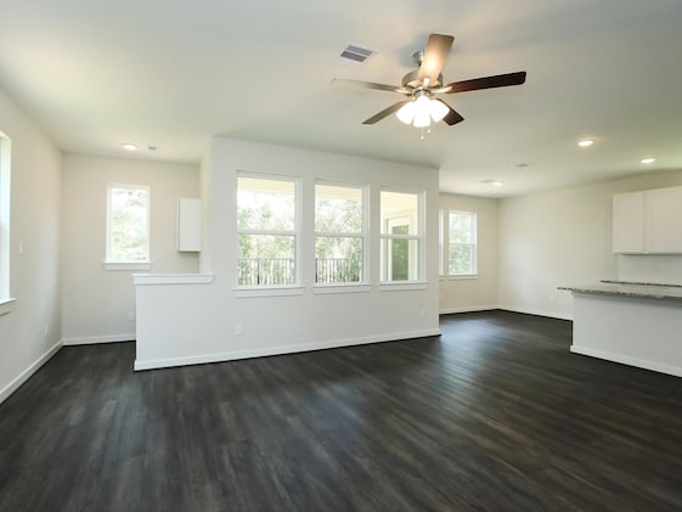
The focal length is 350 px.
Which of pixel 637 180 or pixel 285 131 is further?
pixel 637 180

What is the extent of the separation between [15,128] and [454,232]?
7486mm

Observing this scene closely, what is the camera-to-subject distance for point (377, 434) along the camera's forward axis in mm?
2535

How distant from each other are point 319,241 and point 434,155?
6.59 ft

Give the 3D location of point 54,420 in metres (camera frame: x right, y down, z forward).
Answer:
(-2.22, 1.27, 2.67)

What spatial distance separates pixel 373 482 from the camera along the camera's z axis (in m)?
2.00

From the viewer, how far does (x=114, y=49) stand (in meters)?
2.35

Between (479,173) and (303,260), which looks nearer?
(303,260)

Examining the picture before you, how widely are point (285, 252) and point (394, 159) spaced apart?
2.13m

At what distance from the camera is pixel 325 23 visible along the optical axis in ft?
6.92

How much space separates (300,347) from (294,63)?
335 cm

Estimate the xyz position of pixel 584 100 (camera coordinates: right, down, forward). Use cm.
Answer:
(215, -138, 318)

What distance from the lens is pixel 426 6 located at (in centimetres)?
197

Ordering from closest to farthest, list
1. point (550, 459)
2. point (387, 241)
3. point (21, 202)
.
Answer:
point (550, 459) < point (21, 202) < point (387, 241)

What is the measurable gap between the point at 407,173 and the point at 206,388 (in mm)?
4063

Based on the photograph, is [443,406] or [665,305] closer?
[443,406]

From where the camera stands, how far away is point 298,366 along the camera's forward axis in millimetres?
4051

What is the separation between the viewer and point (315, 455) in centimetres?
227

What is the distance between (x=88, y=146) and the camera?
4512 mm

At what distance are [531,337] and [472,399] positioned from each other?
3072 millimetres

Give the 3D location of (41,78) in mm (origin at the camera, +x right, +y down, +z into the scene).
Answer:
(-2380, -1411, 2743)

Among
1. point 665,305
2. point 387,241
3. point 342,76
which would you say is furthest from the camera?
point 387,241

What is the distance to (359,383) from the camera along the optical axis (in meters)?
3.54
